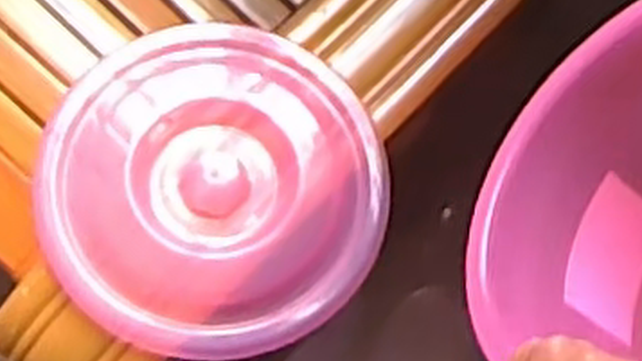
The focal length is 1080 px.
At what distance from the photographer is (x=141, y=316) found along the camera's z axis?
0.781 meters

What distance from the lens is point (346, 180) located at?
81.7cm

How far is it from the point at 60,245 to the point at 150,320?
0.085 m

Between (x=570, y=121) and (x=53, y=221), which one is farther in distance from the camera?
(x=53, y=221)

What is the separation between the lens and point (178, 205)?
0.809m

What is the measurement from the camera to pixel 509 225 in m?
0.559

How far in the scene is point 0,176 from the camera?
1.070 metres

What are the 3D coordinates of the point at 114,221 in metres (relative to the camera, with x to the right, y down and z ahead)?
(-0.153, 0.031, 0.825)

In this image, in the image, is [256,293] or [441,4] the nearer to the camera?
[256,293]

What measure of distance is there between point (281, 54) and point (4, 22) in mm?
378

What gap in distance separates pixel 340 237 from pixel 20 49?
18.27 inches

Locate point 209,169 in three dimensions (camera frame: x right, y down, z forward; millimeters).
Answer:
(-82, -8, 818)

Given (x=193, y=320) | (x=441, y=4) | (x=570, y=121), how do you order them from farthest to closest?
(x=441, y=4)
(x=193, y=320)
(x=570, y=121)

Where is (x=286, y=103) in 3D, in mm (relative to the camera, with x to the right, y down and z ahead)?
(-25, -58, 829)

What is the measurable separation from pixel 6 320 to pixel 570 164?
17.87 inches

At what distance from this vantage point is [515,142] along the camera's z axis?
575mm

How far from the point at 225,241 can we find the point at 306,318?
8.3cm

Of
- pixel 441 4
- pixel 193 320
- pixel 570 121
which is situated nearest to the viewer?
pixel 570 121

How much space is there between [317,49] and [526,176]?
33.4cm

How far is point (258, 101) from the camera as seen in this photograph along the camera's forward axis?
0.828 metres

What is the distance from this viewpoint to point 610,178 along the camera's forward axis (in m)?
0.592

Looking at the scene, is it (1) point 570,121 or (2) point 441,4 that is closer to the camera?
(1) point 570,121

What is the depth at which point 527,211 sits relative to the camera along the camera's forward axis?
56.9 centimetres
